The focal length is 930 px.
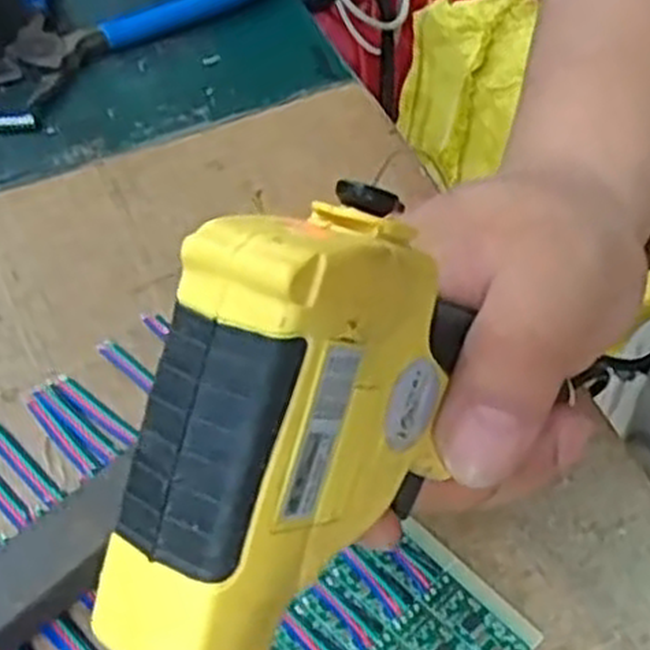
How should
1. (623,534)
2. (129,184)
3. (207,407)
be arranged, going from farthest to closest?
(129,184) > (623,534) > (207,407)

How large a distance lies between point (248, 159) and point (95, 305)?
0.084 meters

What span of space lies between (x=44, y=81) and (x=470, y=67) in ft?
1.300

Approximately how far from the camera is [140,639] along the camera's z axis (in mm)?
162

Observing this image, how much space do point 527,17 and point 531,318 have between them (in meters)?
0.544

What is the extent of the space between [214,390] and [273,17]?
291 millimetres

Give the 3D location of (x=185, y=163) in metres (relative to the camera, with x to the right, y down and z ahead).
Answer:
(-0.051, -0.059, 0.356)

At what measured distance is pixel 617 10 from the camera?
0.313 m

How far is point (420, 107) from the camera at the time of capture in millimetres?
699

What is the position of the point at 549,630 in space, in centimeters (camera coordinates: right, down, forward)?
(6.4, 8.7, 25.6)

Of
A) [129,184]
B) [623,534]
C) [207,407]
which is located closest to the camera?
[207,407]

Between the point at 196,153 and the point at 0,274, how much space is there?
85 millimetres

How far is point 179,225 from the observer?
342 mm

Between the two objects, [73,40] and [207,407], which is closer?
[207,407]

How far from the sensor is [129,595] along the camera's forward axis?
0.537ft

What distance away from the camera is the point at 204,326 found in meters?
0.160

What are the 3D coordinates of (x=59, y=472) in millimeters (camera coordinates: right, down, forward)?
(-80, 45, 283)

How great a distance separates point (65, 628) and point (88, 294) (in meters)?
0.114

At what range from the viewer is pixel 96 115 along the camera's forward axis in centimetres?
37.3

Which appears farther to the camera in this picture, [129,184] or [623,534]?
[129,184]

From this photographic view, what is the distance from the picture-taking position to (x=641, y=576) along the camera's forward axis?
266mm

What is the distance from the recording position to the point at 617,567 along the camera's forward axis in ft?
0.877
